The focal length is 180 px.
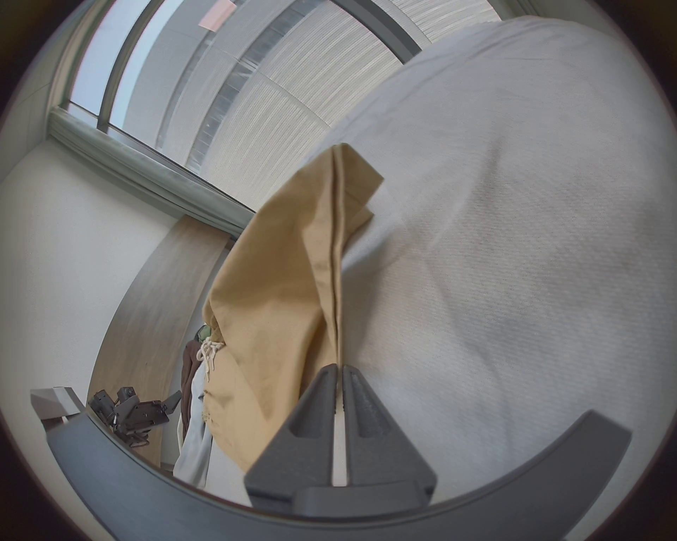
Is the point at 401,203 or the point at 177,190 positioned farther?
the point at 177,190

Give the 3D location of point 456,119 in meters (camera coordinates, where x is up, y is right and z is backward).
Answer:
(0.136, 0.107, -0.115)

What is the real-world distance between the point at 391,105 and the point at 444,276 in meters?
0.369

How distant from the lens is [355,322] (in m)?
0.110

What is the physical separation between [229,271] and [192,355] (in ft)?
1.568

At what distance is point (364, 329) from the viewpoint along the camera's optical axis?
0.336ft

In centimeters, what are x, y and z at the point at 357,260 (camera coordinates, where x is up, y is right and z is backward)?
(0.8, 1.5, -13.6)

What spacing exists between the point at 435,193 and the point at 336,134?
551 millimetres

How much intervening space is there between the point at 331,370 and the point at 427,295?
59 mm

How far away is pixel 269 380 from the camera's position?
0.112 m

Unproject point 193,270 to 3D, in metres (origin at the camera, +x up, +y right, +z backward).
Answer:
(0.003, -0.881, -0.943)

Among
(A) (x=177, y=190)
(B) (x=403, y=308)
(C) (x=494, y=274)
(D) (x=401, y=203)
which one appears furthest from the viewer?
(A) (x=177, y=190)

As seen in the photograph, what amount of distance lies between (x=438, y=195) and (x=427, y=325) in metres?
0.079

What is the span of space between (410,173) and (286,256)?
0.119m

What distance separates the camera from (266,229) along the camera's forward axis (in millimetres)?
115

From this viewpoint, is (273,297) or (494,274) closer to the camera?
(494,274)

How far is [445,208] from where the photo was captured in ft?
0.304

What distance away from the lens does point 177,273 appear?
2.823ft

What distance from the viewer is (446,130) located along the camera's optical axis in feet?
0.390

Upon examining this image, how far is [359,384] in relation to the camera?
2.84 inches

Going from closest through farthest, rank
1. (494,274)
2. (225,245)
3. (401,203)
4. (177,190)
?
(494,274), (401,203), (177,190), (225,245)

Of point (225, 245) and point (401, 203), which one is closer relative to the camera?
point (401, 203)

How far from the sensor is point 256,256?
0.125 meters
